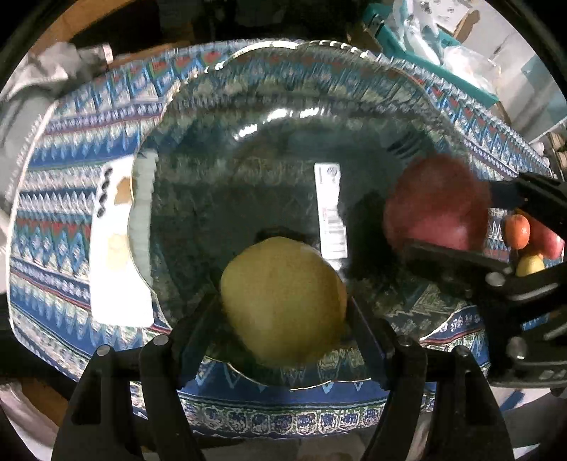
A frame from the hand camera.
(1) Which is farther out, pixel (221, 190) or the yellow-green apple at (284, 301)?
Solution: Pixel (221, 190).
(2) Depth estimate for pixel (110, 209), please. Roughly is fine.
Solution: Roughly 16cm.
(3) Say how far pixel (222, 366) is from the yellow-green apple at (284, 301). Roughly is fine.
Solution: Roughly 10cm.
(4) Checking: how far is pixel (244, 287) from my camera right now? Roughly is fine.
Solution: Roughly 9cm.
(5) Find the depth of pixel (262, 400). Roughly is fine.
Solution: Roughly 13cm.
